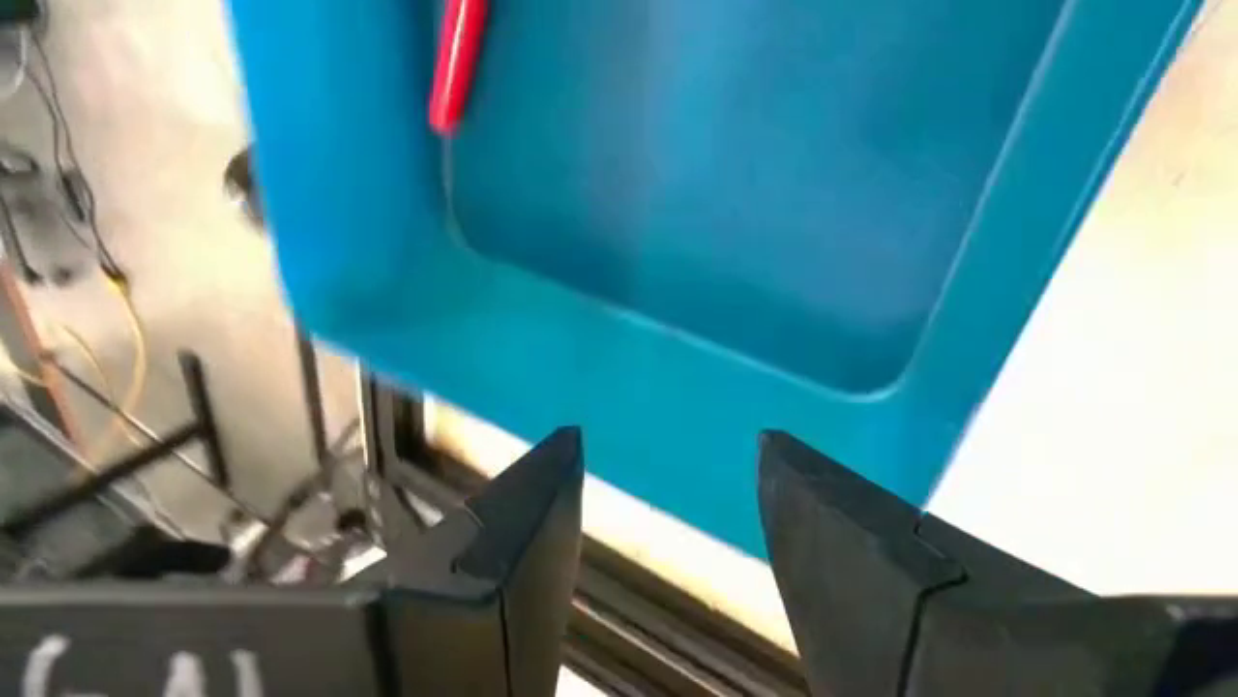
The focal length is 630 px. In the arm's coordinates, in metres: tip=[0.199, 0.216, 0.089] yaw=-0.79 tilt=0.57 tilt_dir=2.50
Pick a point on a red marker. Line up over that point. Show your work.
Red marker: pixel (455, 62)
Going straight down, the gripper lands at: (827, 312)
Offset right in the picture ≈ -0.119 m
Offset up in the picture ≈ 0.066 m
Picture right, in the arm's axes = (cos(yaw), sin(yaw)) = (cos(-0.79), sin(-0.79)) = (0.704, -0.710)
Picture up, in the arm's axes = (-sin(yaw), cos(yaw)) = (0.710, 0.704)
Move = offset right * picture right + offset up * picture up = -0.119 * (0.704, -0.710) + 0.066 * (0.710, 0.704) = (-0.037, 0.131) m
Target = tip + move = (0.199, 0.216) + (-0.037, 0.131) = (0.162, 0.347) m
Length of the move = sqrt((-0.037)^2 + 0.131^2) = 0.136 m
Lined up before moving (within 0.02 m)? 0.136 >= 0.02, so no
